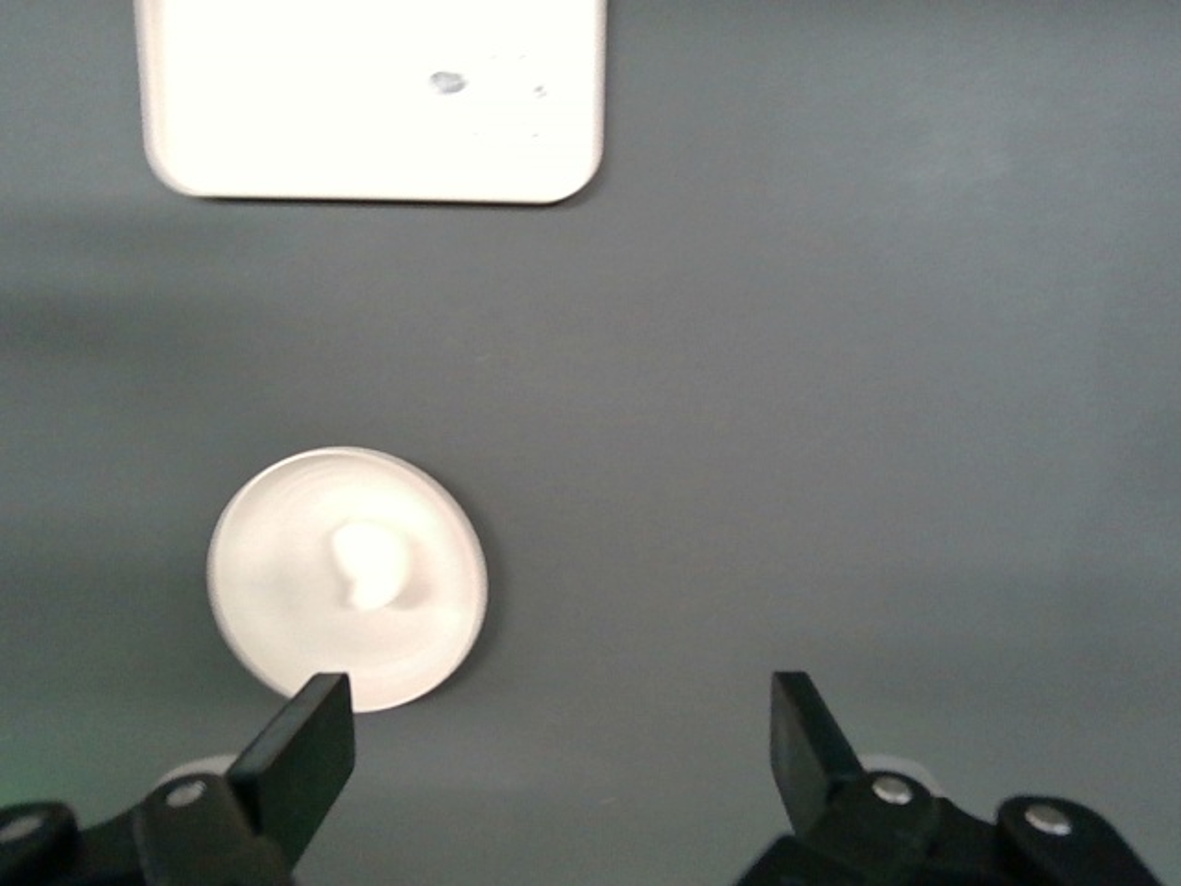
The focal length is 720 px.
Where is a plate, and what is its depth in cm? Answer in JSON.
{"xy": [259, 554], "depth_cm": 53.0}
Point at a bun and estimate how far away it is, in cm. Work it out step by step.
Location: (371, 562)
Opposite edges: (361, 520), (389, 602)
Apparent span = √((389 - 361)² + (602 - 520)²) = 87 px
Actual span ≈ 6.5 cm
Depth = focal length · actual span / apparent span = 720 · 6.5 / 87 = 53.8 cm
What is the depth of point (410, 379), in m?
0.51
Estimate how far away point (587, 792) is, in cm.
55.9
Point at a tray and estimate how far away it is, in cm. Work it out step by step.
Location: (334, 109)
Opposite edges: (141, 102), (604, 102)
Apparent span = 604 - 141 = 463 px
Actual span ≈ 31.9 cm
Depth = focal length · actual span / apparent span = 720 · 31.9 / 463 = 49.6 cm
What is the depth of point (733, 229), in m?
0.49
